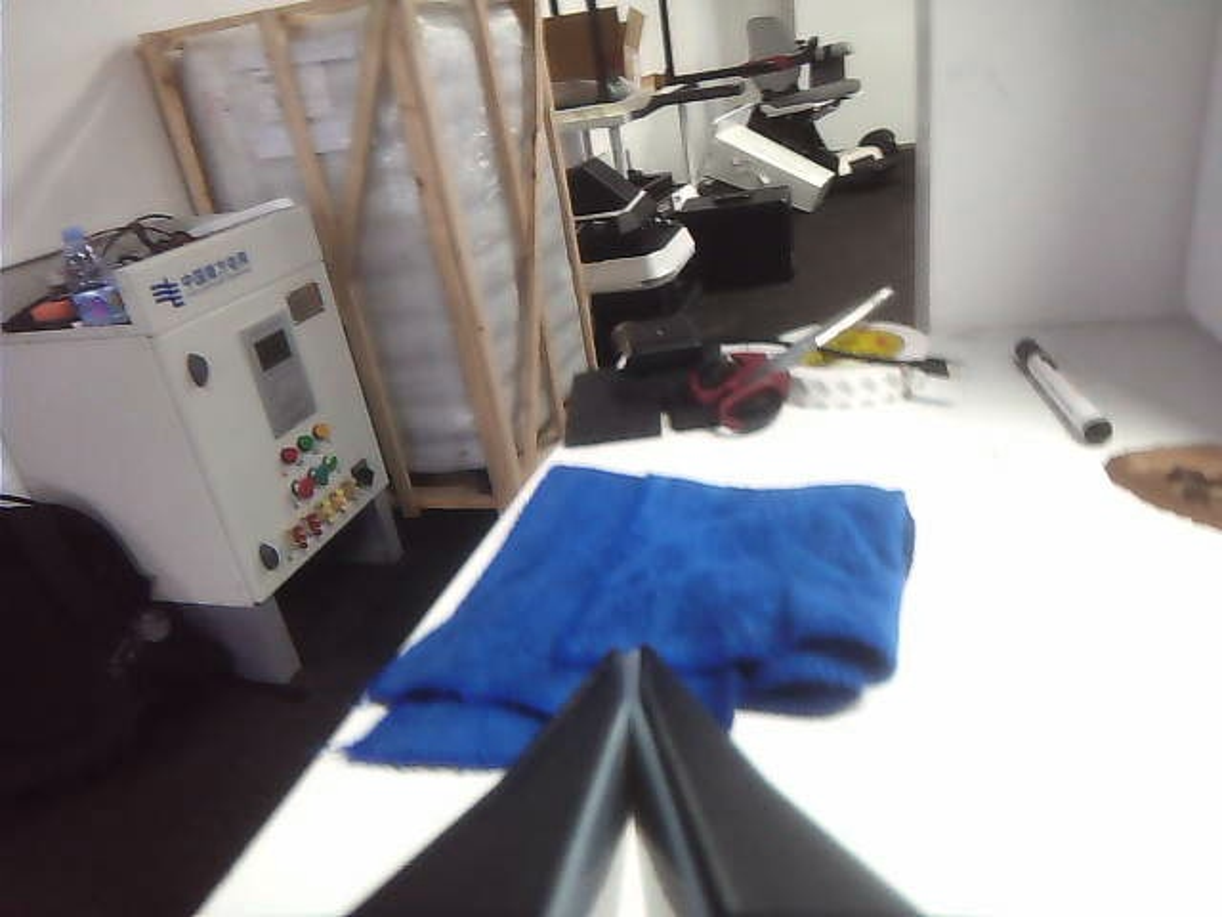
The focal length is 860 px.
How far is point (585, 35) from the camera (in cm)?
333.3
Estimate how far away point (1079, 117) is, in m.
0.616
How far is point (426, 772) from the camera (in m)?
0.364
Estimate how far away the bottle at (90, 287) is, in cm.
148.2
